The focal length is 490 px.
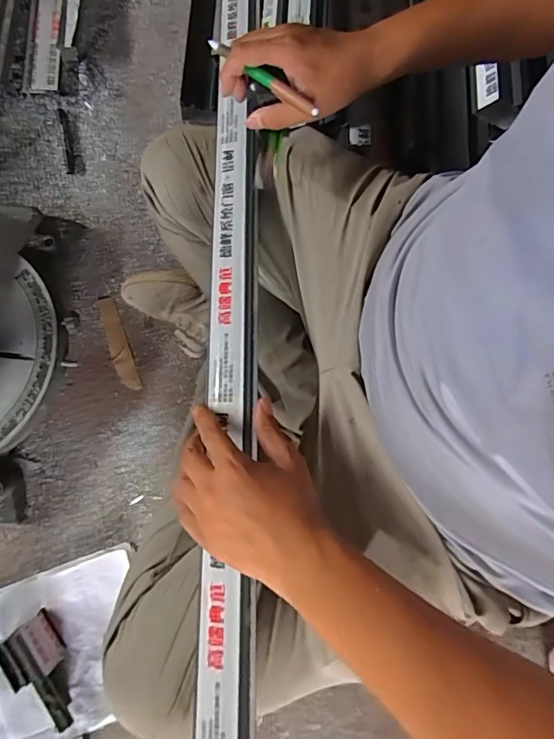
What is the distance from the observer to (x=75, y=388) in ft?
2.506

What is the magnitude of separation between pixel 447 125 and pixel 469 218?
0.505m

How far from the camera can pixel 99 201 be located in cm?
78.4

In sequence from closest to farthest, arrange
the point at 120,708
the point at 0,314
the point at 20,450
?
the point at 120,708, the point at 0,314, the point at 20,450

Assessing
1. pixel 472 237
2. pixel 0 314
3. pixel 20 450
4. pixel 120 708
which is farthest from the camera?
pixel 20 450

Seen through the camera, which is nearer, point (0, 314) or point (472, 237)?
point (472, 237)

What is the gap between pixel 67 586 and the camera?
74.4 cm

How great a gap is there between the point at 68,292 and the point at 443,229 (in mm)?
627

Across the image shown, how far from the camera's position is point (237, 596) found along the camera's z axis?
0.458 metres

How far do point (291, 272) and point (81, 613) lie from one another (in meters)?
0.580

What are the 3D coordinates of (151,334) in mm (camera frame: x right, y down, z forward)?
(-210, -65, 784)

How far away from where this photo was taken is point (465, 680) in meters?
0.343

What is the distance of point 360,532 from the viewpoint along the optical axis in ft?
1.530

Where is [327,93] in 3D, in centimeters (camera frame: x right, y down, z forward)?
(4.6, -25.3, 41.0)

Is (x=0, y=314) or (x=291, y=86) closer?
(x=291, y=86)

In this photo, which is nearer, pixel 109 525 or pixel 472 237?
pixel 472 237

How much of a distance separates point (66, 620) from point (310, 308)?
582mm

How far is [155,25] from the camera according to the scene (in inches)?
32.21

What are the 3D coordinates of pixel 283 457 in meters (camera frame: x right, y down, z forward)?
(0.002, 0.068, 0.435)

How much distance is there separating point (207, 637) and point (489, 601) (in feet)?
0.779

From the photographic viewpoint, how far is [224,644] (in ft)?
1.497

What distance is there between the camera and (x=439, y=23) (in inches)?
15.66

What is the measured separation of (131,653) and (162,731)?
69mm
